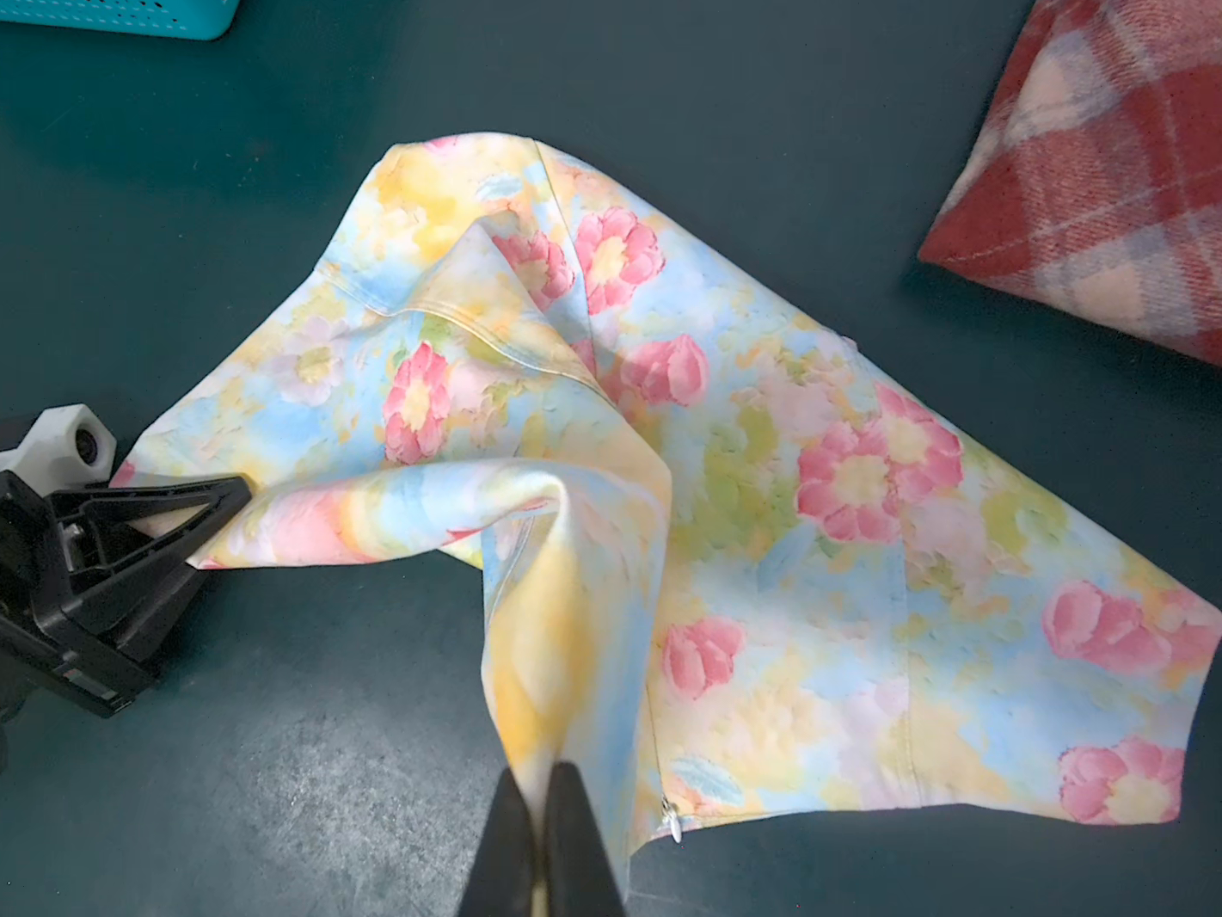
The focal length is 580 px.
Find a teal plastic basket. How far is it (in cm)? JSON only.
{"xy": [181, 3], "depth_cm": 34.5}
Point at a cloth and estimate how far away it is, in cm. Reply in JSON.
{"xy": [801, 612], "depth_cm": 22.1}
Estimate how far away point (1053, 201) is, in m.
0.237
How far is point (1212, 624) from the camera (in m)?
0.196
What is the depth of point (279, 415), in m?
0.284
